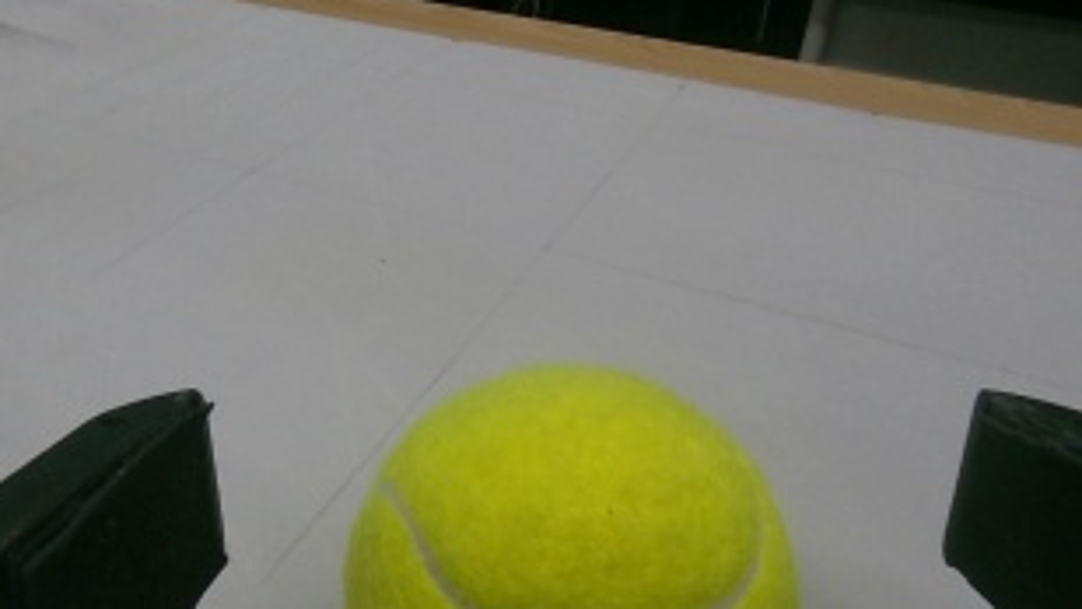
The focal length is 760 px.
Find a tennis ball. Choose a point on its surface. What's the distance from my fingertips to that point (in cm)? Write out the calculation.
Where the fingertips would meet: pixel (580, 443), depth ≈ 11.2 cm
Tennis ball: pixel (569, 568), depth ≈ 8.5 cm
Forward = object depth − fingertip depth = 8.5 − 11.2 = -2.7 cm
Right of the fingertips ≈ -0.3 cm
Down from the fingertips ≈ 1.2 cm
Distance = √(forward² + right² + down²) = √((-2.7)² + (-0.3)² + 1.2²) = 3.0 cm
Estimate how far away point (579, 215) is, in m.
0.254
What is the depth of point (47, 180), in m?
0.276
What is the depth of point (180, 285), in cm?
22.8
